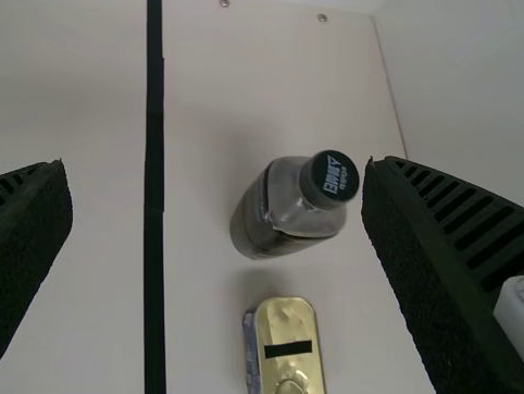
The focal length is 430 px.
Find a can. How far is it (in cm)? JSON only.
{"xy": [282, 339], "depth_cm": 35.7}
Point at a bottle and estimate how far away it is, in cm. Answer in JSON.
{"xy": [291, 209], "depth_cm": 31.4}
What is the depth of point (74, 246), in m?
0.377
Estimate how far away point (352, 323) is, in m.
0.429
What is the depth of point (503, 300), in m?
0.062
